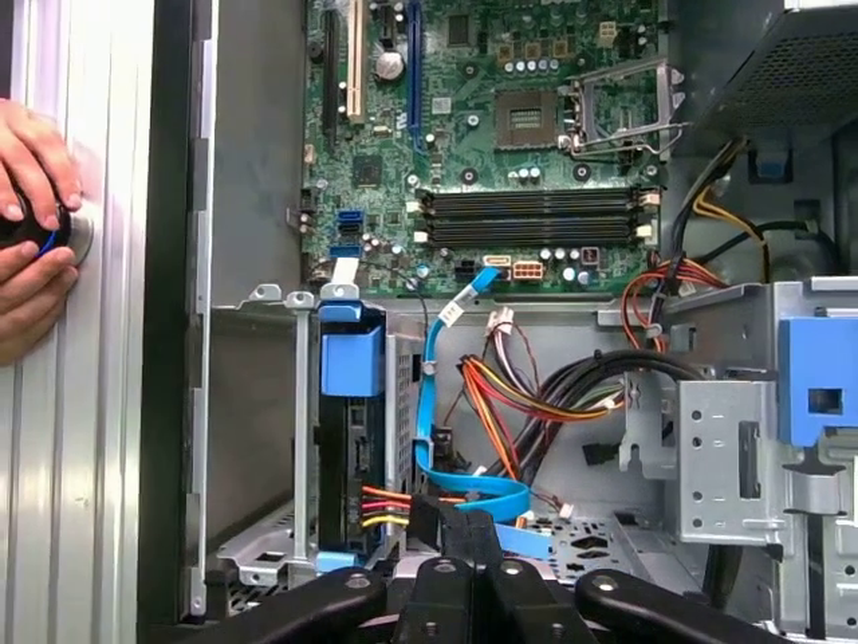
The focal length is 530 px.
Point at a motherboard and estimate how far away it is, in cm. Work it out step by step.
Pixel: (498, 136)
Opposite edges: (304, 148), (656, 148)
Span in pixels = 656 - 304 = 352 px
Physical span ≈ 23.4 cm
Distance = focal length * physical span / span in pixels = 530 * 23.4 / 352 = 35.2 cm
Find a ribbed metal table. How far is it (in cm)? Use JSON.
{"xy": [94, 470], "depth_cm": 41.8}
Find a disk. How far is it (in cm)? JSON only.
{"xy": [351, 362], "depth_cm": 22.4}
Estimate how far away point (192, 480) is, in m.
0.22
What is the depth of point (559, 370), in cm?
32.1
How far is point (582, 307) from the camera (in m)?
0.35
